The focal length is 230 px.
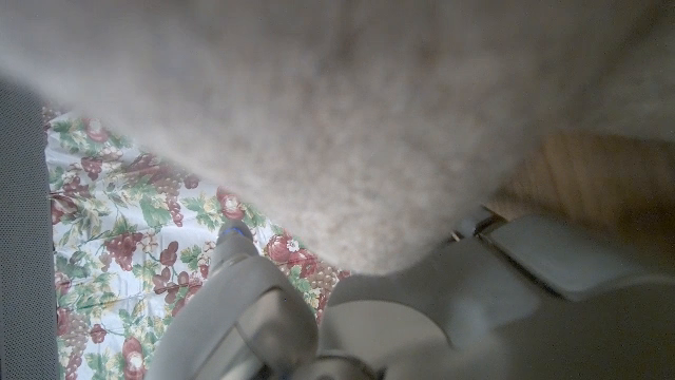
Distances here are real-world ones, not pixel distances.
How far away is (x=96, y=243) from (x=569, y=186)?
85.4 cm

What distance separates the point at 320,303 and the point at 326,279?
0.053 metres

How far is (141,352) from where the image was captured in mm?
549

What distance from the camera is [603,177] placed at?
9.3cm

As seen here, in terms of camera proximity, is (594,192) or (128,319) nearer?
(594,192)

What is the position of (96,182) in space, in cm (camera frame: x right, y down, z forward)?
(-61.5, -4.6, 59.3)

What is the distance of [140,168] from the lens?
0.591 meters

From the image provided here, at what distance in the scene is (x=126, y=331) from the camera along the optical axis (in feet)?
1.819

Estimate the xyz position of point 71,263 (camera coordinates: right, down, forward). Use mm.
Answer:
(-666, 141, 582)

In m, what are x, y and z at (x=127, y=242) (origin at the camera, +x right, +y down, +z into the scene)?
(-0.527, 0.093, 0.581)

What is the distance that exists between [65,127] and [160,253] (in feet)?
1.291

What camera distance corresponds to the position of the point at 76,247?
58.1cm

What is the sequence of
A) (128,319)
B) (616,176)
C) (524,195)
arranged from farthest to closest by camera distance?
1. (128,319)
2. (524,195)
3. (616,176)

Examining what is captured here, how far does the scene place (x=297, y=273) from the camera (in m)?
0.565

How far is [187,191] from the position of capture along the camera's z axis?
21.90 inches

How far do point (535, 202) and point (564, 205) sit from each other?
0.018m

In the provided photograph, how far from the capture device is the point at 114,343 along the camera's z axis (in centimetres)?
55.5

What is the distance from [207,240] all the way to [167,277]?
120 mm

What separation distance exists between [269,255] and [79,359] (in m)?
0.498

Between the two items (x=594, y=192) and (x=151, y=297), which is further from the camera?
(x=151, y=297)

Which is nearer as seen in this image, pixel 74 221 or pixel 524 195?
pixel 524 195

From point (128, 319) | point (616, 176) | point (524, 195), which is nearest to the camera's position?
point (616, 176)

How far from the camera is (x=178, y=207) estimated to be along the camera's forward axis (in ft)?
1.860
